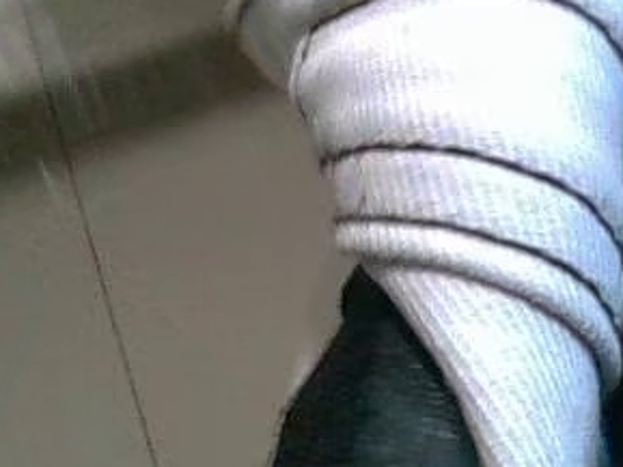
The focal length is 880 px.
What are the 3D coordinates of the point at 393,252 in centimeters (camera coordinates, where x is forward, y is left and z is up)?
(6.6, -0.6, -0.1)

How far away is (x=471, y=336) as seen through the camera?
6.0cm

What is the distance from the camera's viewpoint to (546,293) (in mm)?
61

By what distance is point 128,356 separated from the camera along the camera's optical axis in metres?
1.078

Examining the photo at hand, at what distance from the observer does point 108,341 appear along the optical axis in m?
1.092

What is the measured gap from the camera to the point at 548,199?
0.063 metres

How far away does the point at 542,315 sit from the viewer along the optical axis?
0.203ft

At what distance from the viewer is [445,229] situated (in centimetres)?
6.4

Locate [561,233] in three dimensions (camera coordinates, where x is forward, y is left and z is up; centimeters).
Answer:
(6.2, -1.8, 0.0)

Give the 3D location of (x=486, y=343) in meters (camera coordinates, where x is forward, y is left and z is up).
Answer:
(0.059, -0.012, -0.008)

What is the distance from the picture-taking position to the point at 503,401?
2.30 inches

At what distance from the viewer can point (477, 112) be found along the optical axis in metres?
0.066
